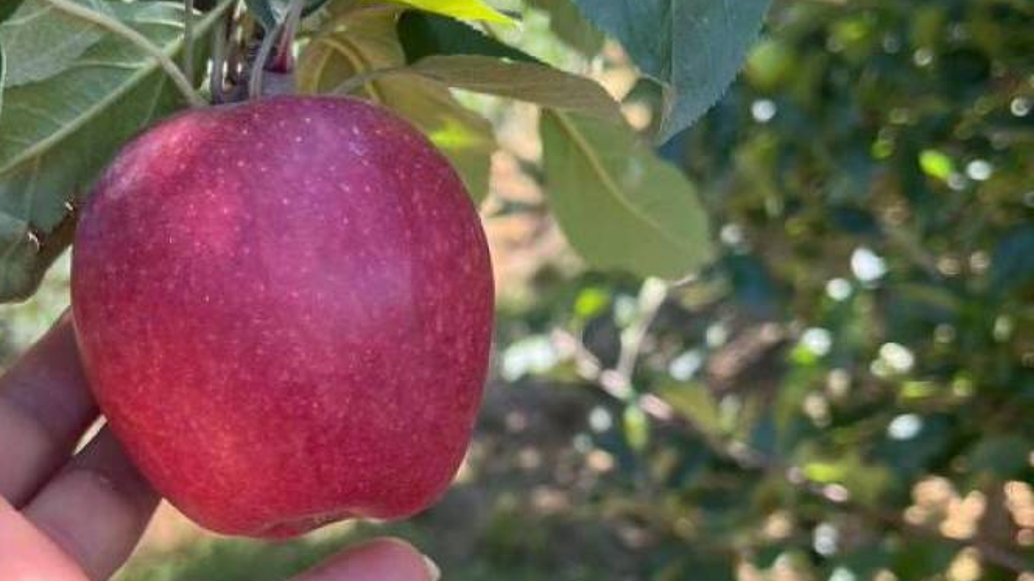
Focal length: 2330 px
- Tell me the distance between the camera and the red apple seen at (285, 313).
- About 42.7 centimetres
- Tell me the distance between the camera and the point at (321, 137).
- About 42.9 centimetres
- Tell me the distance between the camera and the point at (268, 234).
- About 42.5 centimetres
